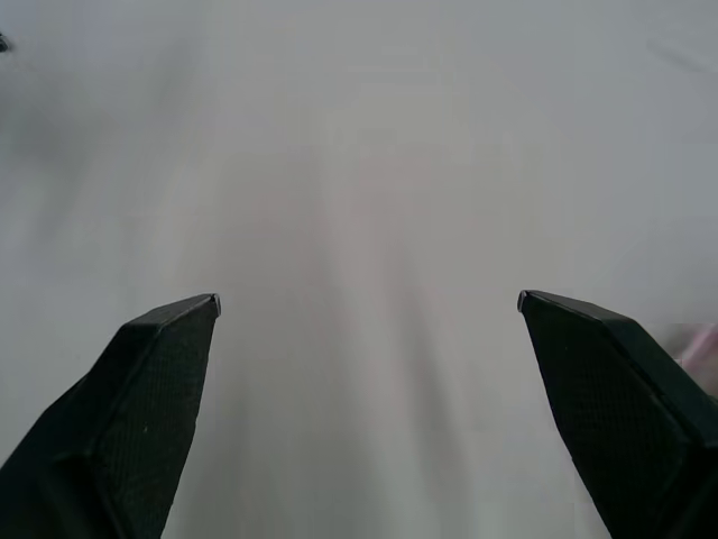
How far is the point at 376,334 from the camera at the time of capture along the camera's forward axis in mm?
196

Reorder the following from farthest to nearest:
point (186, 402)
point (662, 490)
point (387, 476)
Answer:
point (387, 476), point (186, 402), point (662, 490)

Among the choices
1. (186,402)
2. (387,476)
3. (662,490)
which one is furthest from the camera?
(387,476)

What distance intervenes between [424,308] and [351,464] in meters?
0.073

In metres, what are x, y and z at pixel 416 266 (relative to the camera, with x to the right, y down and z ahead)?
(0.030, -0.001, 0.209)

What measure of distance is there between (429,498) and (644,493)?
11.9 cm

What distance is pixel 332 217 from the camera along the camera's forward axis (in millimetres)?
228

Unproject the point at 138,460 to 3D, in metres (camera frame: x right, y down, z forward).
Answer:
(-0.031, 0.027, 0.063)

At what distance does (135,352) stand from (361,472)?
128mm

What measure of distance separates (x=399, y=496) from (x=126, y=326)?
0.435ft

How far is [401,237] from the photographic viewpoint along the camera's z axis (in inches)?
8.54

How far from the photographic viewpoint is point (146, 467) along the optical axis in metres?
0.065

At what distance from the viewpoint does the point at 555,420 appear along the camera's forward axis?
3.33 inches

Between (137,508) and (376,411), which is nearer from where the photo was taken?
(137,508)

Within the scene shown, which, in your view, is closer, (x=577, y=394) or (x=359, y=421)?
(x=577, y=394)

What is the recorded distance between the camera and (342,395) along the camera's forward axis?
18.4cm

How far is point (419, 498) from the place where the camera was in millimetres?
167

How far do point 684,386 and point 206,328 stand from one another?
0.278ft

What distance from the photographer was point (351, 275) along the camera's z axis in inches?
8.32

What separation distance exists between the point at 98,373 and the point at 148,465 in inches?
0.62

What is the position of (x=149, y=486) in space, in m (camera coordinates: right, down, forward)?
(-0.031, 0.033, 0.066)

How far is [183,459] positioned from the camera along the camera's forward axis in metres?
0.081

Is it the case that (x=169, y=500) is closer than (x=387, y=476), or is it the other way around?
(x=169, y=500)
